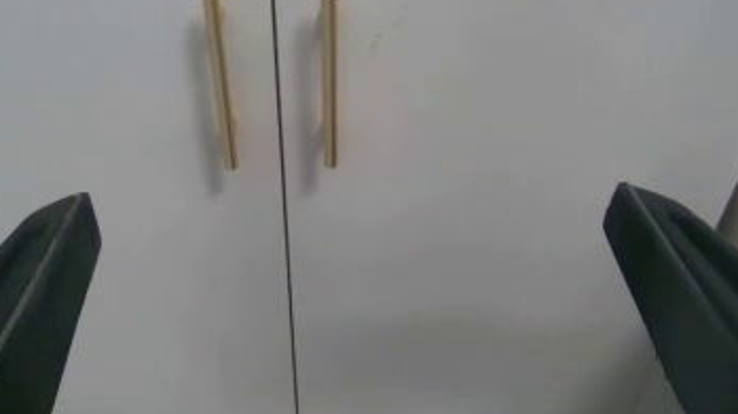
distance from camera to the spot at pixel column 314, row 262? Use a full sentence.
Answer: From the lens, the spot at pixel column 314, row 262 is about 25.0 inches away.
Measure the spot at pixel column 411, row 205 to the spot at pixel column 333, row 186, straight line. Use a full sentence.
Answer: distance from the spot at pixel column 411, row 205 to the spot at pixel column 333, row 186 is roughly 2.9 inches
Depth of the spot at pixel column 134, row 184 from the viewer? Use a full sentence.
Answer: The camera depth at the spot at pixel column 134, row 184 is 21.9 inches.
